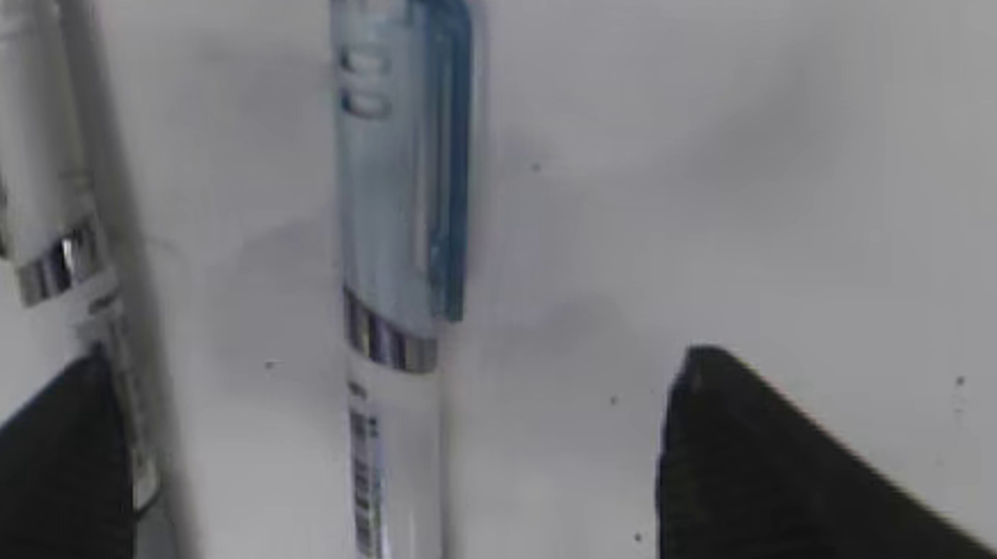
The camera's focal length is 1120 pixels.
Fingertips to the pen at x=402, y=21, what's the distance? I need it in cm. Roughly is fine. 4
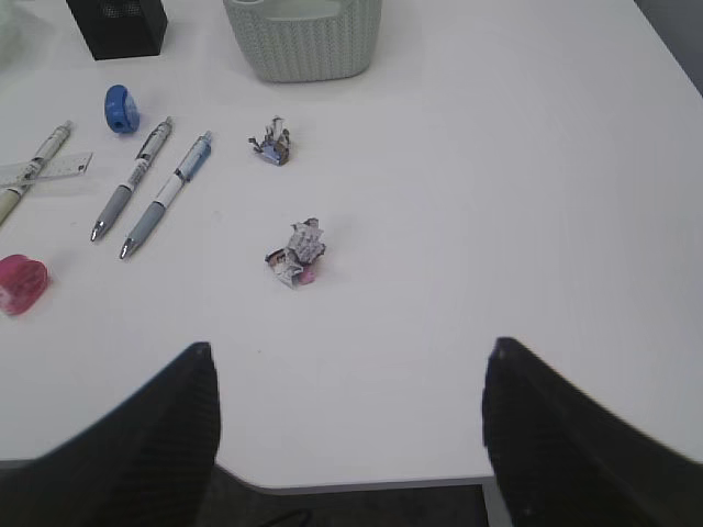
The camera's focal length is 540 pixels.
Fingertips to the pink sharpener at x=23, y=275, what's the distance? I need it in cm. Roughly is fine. 36
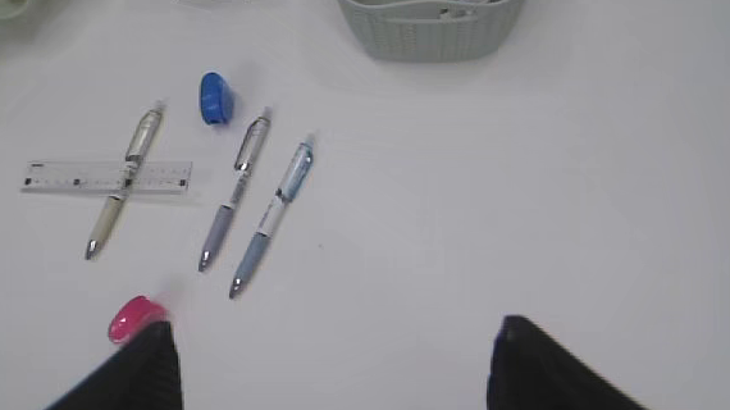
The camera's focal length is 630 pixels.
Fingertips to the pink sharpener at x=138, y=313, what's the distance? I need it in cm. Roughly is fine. 38
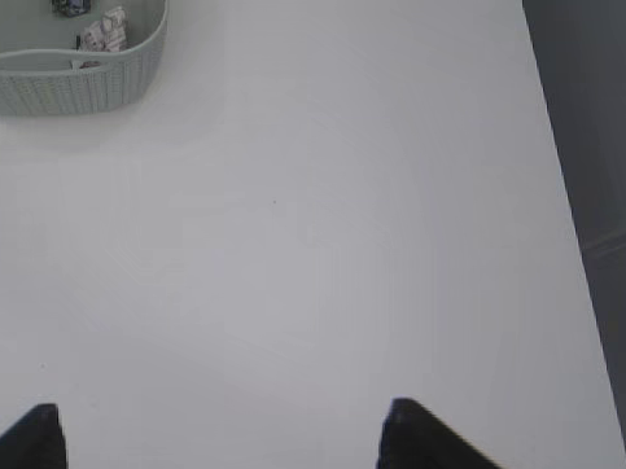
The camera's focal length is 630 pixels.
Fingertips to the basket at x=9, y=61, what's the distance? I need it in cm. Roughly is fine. 31
